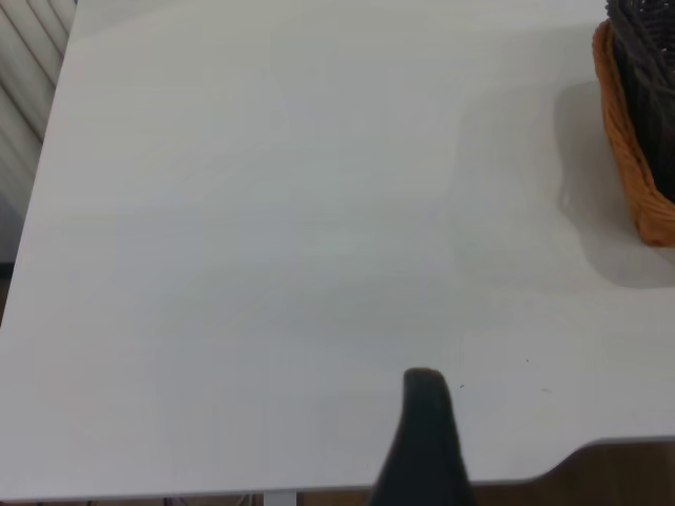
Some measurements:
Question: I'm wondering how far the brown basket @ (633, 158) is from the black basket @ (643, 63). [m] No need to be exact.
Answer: It comes to 0.06 m.

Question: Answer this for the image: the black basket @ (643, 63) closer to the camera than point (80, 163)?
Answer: Yes.

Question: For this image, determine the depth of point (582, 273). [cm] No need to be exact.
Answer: Its depth is about 48 cm.

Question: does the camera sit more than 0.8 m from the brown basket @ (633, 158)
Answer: No.

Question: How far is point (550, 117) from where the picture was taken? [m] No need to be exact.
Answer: Roughly 0.55 m from the viewpoint.

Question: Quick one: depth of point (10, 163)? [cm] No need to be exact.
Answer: Roughly 64 cm.

